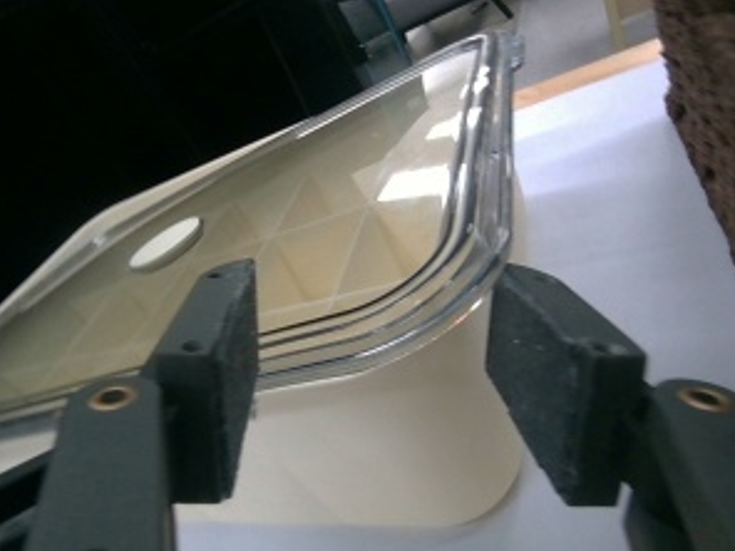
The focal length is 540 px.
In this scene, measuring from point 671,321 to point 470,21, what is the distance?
10.842ft

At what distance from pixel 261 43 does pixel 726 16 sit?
125.8 centimetres

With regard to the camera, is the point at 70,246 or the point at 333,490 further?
the point at 70,246

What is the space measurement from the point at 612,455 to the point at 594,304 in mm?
143

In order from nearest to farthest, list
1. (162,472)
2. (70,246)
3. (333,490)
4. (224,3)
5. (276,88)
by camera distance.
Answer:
(162,472) → (333,490) → (70,246) → (224,3) → (276,88)

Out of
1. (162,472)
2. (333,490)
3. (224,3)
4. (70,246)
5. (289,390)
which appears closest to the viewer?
(162,472)

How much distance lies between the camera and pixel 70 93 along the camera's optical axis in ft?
3.792

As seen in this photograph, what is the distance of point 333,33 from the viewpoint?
4.282 ft

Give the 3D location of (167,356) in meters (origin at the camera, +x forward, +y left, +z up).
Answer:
(0.070, 0.027, -0.011)

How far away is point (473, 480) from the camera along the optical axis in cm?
14.8

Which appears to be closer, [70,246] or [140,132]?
[70,246]

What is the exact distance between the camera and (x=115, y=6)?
1.210 meters

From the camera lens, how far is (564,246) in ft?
0.785

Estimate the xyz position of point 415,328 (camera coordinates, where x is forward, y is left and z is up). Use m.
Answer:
(0.100, -0.009, -0.010)

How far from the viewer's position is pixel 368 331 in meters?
0.107

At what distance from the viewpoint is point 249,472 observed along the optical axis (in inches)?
6.32

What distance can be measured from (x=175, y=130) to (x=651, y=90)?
1.224 m

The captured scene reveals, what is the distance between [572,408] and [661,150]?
0.233 metres

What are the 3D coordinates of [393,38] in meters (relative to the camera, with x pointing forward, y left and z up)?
(1.801, -0.083, 0.790)

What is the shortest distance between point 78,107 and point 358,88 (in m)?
0.674

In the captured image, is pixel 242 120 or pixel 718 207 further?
pixel 242 120

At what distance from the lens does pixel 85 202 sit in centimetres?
115.3

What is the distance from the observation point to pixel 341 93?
4.472ft
